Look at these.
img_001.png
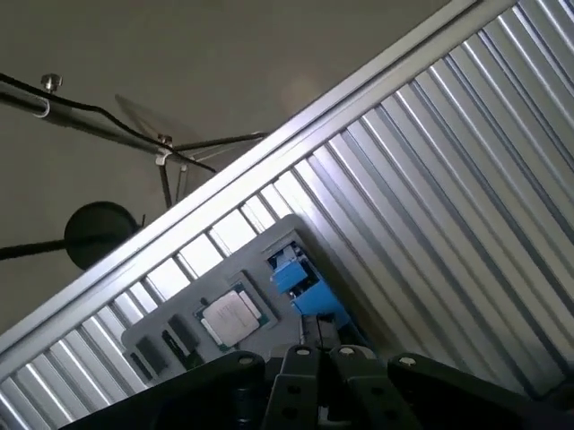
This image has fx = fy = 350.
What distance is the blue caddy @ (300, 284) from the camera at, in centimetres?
about 18.2 cm
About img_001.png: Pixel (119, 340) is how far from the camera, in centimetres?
about 33.8 cm
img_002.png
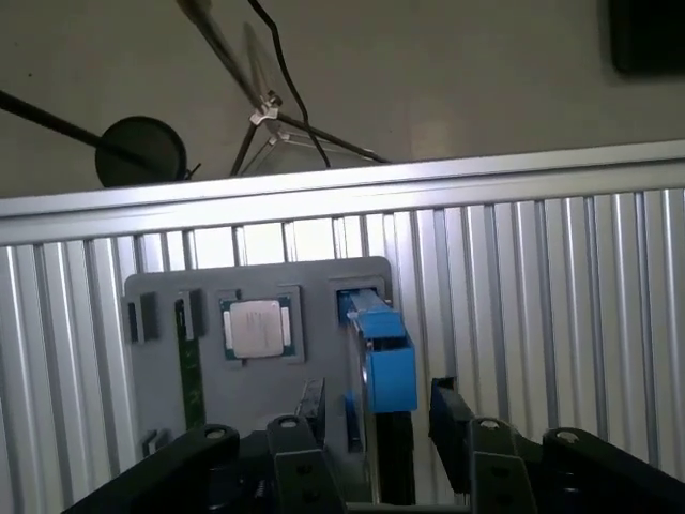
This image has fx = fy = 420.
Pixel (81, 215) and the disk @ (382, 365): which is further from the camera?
pixel (81, 215)
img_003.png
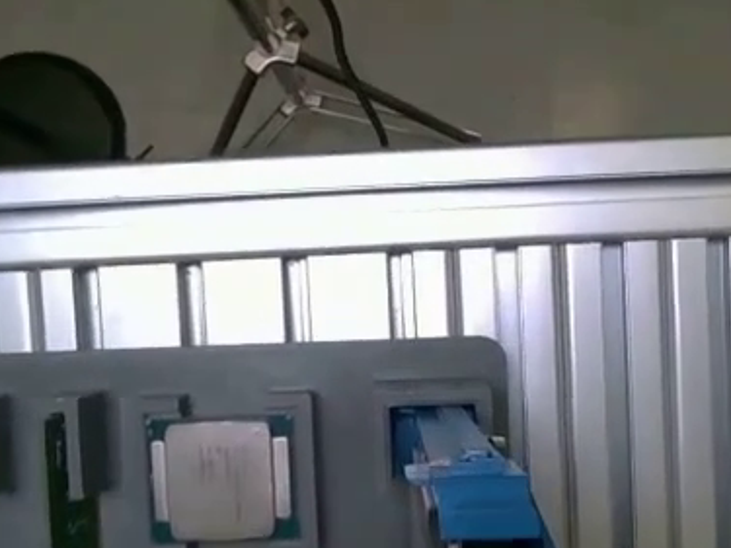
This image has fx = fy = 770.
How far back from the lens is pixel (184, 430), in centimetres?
about 26.9 cm
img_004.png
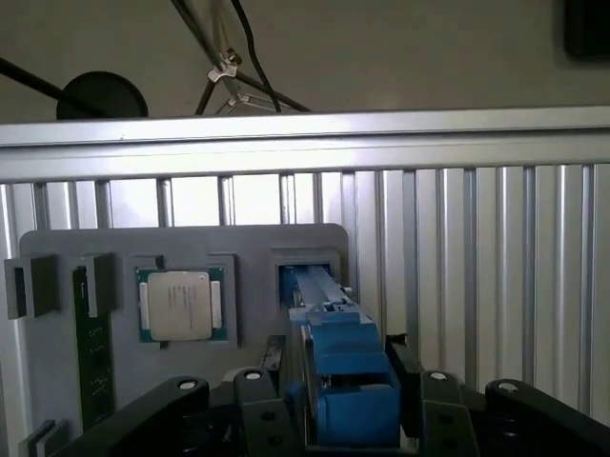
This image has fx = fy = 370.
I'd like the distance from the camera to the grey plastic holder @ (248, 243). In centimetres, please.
about 23.5 cm
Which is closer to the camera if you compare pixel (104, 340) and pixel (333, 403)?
pixel (333, 403)
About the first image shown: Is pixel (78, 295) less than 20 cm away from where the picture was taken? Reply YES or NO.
NO
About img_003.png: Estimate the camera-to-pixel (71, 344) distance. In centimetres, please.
about 29.3 cm
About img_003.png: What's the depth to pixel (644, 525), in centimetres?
about 27.7 cm
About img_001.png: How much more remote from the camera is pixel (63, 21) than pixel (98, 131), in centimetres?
about 59.8 cm
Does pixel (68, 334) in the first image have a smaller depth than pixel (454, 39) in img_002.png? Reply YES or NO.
YES
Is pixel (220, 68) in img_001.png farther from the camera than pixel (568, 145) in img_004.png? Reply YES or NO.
YES
